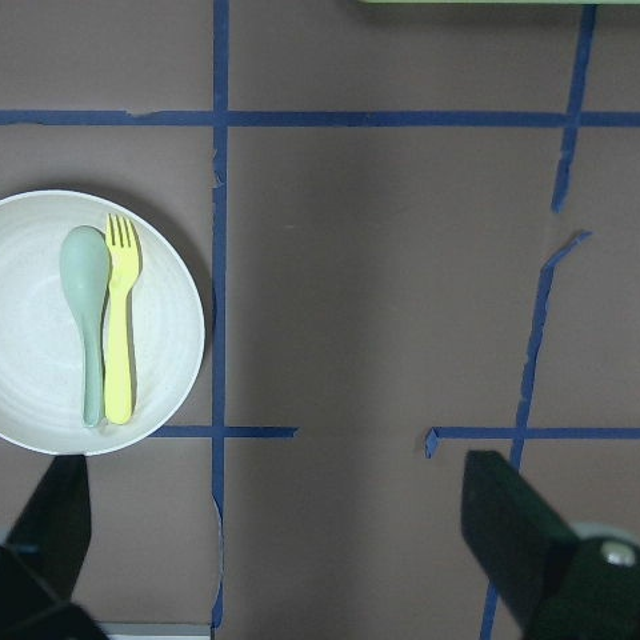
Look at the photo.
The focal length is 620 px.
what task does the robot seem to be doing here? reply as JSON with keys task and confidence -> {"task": "tabletop manipulation, possibly placing or picking up utensils", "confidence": "low"}
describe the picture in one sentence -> A wrist-camera view looks down at a brownish-gray surface marked with blue tape, with a white plate holding a green spoon and a yellow fork on the left and dark gripper fingers at the bottom corners.
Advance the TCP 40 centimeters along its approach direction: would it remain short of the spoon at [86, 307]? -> No.
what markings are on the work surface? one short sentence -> Strips of blue tape form a rough grid with a few gaps.
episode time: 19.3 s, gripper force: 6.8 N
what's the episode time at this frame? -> 19.3 s
